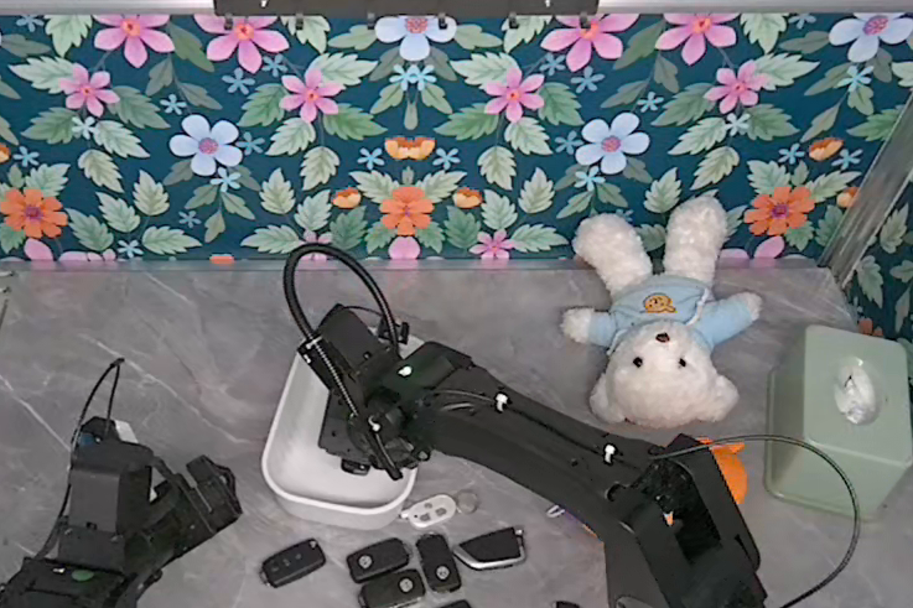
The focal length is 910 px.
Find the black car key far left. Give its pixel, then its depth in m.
(280, 567), 0.941 m
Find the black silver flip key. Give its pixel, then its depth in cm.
(486, 551), 95.8 cm
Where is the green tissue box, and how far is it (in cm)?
(840, 422), 96.1 cm
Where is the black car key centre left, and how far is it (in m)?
(388, 555), 0.951 m
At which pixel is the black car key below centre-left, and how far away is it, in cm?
(398, 588), 92.0 cm
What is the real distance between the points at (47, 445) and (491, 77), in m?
0.669
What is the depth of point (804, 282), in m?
1.231
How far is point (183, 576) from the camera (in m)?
0.949
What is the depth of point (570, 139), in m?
1.118
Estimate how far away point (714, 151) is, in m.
1.123
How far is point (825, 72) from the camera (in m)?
1.043
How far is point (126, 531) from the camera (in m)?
0.709
